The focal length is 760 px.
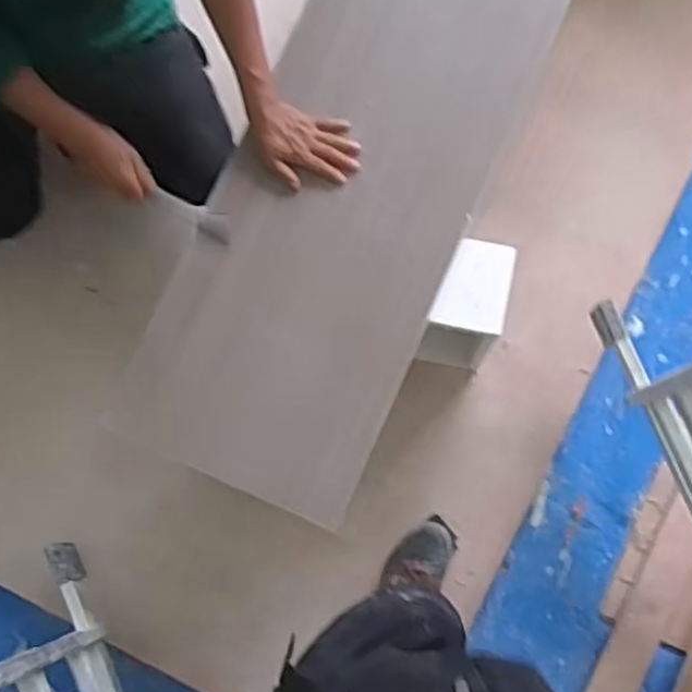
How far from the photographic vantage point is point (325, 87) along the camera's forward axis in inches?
51.58

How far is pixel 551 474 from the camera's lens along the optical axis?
1.439 meters

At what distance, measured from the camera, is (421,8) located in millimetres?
1311

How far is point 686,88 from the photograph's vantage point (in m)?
1.589

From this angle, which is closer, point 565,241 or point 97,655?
point 97,655

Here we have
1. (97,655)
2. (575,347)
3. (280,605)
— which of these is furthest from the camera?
(575,347)

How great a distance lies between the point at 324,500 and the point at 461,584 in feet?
1.316

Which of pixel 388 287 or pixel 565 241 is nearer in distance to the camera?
pixel 388 287

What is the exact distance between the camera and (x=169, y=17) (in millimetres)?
1353

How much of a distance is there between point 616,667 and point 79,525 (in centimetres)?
105.3

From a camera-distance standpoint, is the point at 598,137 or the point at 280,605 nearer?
the point at 280,605

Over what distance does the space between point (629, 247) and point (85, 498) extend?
116.0 cm

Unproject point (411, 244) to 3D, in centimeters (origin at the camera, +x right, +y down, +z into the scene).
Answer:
(10.4, -14.5, 119.7)

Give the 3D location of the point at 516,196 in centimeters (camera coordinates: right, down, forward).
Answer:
(33.3, -27.3, 150.8)

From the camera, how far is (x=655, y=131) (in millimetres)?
1553

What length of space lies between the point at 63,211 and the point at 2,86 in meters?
0.276

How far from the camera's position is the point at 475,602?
1.382 m

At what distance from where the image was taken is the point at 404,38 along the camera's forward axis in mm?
1302

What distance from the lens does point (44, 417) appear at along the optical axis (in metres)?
1.433

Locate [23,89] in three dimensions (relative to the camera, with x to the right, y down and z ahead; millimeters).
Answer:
(-490, -377, 1235)

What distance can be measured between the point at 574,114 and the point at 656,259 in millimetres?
326

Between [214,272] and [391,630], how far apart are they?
0.724 meters

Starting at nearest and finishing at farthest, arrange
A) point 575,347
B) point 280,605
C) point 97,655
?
point 97,655 < point 280,605 < point 575,347
